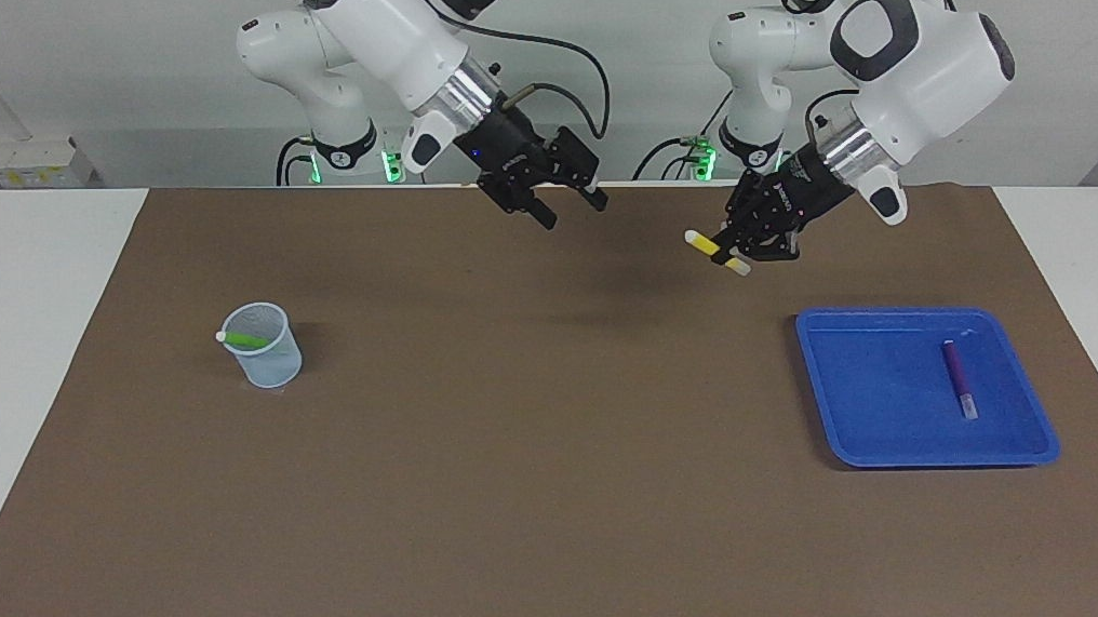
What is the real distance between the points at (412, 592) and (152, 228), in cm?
80.1
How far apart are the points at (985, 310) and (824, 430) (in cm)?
37.0
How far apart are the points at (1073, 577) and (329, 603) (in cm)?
94.5
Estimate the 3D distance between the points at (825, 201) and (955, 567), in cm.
51.6
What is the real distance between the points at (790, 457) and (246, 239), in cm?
95.2
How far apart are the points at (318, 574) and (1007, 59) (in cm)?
93.3
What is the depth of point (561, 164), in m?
0.716
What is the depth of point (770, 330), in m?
1.059
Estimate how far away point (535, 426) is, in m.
0.961
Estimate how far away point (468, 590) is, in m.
0.829
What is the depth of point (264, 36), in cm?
106.8
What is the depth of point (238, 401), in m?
0.972
